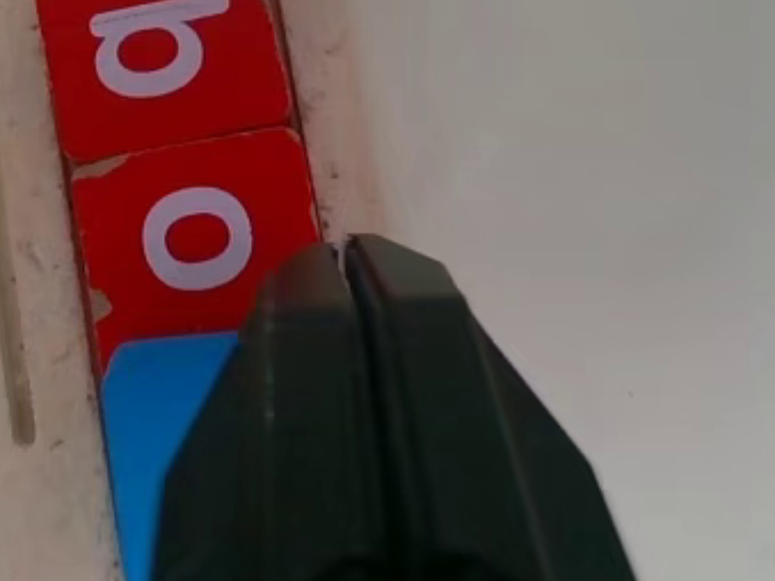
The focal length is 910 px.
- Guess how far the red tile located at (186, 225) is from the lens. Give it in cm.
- ~10.8 cm
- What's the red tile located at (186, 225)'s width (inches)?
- ~1.1 in
